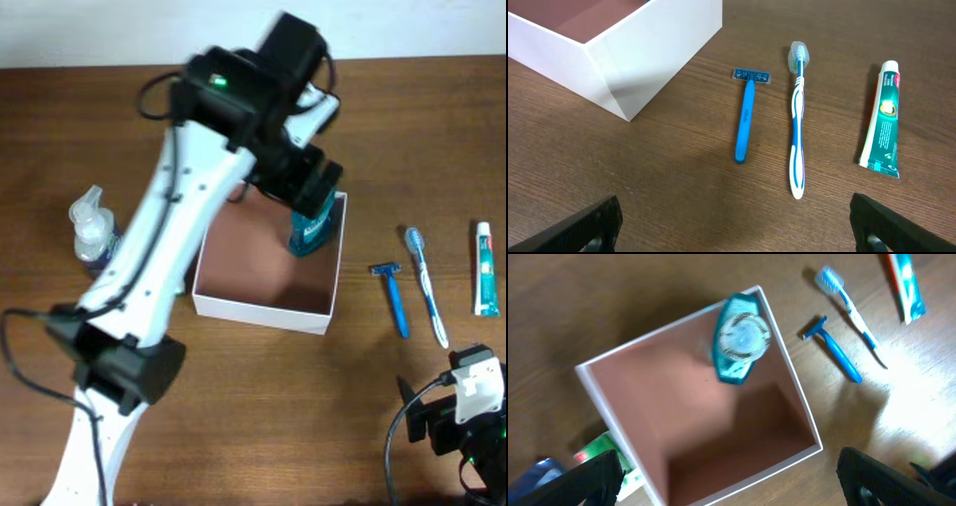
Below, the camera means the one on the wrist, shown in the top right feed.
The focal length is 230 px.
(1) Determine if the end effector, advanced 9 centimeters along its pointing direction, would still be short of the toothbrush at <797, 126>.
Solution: yes
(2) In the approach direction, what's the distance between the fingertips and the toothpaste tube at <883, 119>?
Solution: 13.5 centimeters
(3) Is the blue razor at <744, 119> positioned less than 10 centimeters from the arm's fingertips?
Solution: no
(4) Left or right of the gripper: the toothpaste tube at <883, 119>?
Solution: right
